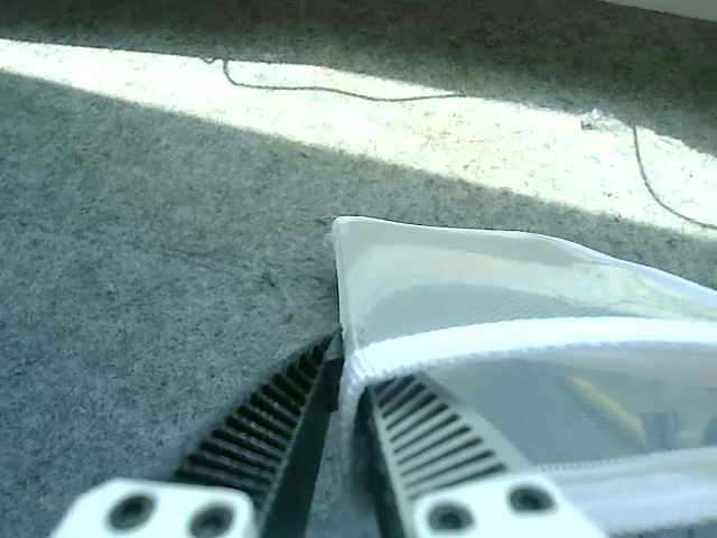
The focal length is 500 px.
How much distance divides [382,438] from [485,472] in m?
0.020

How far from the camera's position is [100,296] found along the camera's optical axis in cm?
31.2

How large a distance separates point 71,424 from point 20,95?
24.6 centimetres

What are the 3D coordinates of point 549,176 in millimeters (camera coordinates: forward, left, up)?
(352, -133, 64)

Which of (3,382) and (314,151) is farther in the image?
(314,151)

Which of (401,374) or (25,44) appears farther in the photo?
(25,44)

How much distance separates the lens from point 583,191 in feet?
1.142

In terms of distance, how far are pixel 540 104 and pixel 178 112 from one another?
0.265 meters

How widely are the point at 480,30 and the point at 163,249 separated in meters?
0.294

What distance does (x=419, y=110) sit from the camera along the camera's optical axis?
37.2 cm

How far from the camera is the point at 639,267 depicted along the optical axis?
0.323 metres

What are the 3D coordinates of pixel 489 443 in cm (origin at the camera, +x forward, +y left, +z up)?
(9.1, -2.4, -3.1)

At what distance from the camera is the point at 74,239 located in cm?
32.7

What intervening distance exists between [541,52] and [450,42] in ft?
0.233

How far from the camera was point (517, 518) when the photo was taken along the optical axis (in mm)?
71

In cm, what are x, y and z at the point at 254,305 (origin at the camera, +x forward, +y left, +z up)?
(31.1, 6.4, -2.3)

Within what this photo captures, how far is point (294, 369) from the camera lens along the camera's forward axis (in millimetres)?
121

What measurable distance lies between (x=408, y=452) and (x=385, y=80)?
0.339 meters

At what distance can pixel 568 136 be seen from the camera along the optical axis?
0.366 metres

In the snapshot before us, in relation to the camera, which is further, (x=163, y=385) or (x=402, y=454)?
(x=163, y=385)

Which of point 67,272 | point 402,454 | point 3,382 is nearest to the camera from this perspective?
point 402,454

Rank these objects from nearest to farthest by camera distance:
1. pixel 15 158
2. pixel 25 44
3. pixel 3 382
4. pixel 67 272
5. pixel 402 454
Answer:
1. pixel 402 454
2. pixel 3 382
3. pixel 67 272
4. pixel 15 158
5. pixel 25 44

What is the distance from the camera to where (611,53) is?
0.397 meters
